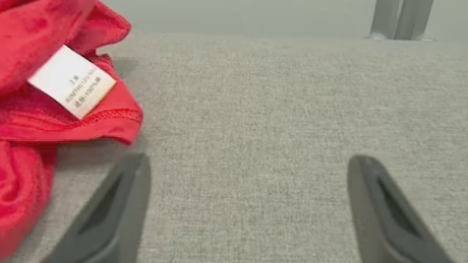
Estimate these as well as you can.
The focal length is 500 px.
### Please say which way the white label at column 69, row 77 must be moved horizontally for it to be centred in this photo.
right

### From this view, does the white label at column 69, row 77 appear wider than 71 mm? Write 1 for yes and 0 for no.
0

